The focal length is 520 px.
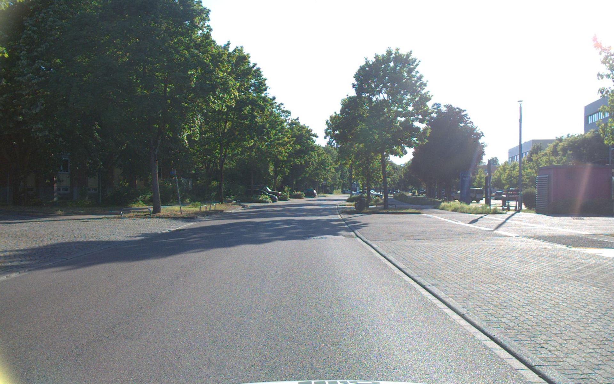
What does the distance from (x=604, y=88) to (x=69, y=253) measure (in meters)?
14.9

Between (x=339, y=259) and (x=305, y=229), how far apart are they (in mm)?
8982

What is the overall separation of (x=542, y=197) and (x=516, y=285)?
97.4 ft

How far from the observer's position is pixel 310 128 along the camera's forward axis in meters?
75.0

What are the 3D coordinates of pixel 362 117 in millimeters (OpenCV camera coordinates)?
(3287, -4456, 33950)

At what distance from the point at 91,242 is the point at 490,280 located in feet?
36.9

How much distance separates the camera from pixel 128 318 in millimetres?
6146

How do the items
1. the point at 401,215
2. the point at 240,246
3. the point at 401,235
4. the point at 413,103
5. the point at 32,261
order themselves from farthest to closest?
the point at 413,103 → the point at 401,215 → the point at 401,235 → the point at 240,246 → the point at 32,261

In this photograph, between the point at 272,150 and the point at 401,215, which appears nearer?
the point at 401,215

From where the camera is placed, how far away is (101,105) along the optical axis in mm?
24545

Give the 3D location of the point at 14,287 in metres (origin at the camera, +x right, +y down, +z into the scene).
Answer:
(-4.81, 1.51, 8.34)

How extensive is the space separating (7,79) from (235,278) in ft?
88.3

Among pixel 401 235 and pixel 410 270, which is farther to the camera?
pixel 401 235

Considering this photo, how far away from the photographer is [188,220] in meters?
26.5

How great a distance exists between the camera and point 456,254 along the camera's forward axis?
12542 millimetres

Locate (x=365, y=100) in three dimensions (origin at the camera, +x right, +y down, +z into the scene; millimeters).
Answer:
(3560, -5651, 34706)

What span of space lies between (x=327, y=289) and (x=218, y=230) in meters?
13.1

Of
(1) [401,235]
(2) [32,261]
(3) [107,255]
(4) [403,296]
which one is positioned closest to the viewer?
(4) [403,296]

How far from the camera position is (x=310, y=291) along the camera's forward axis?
7.98 m

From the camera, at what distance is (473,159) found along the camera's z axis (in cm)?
5739

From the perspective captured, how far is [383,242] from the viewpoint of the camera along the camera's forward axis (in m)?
15.9

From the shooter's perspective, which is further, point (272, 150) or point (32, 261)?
point (272, 150)

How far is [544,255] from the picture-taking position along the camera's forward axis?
11.9 metres
